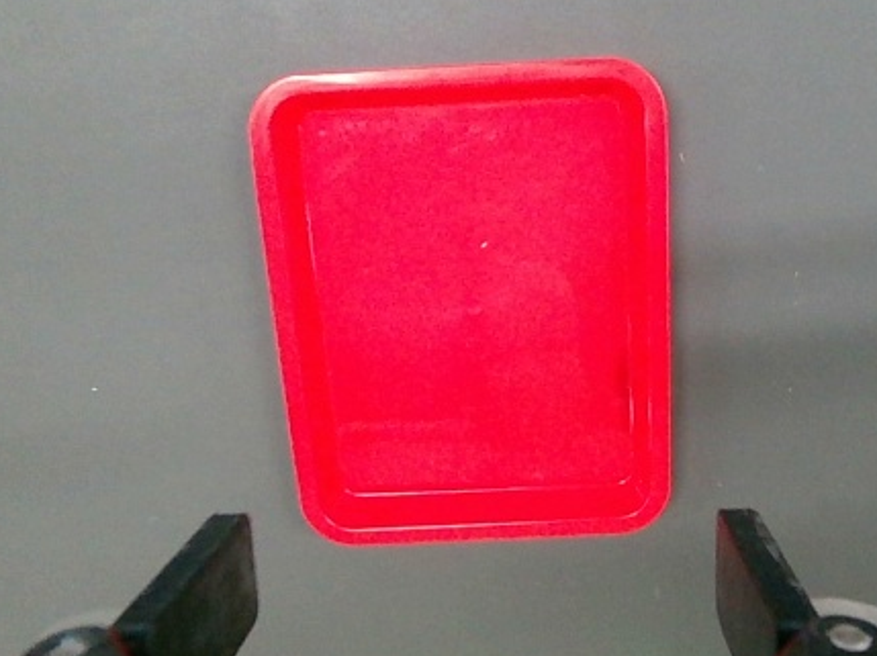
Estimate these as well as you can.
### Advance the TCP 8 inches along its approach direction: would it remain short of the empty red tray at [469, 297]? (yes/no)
Yes

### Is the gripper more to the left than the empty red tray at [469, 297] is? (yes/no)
No

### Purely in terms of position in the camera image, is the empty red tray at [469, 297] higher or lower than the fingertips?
Higher

